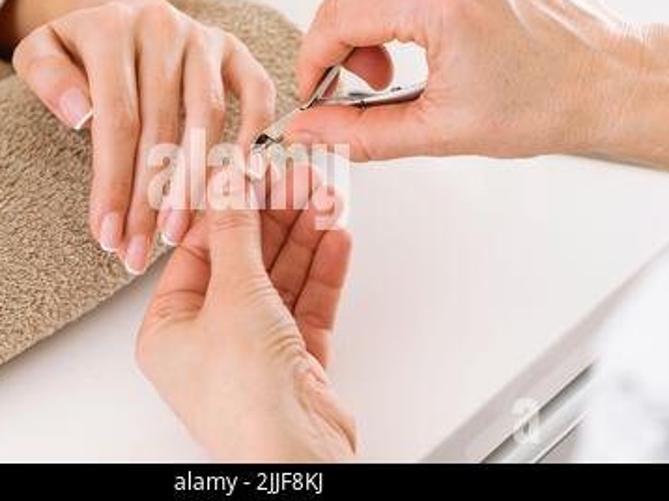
(1) The metal nail tool is how far from the camera?
Solution: Roughly 57.9 centimeters
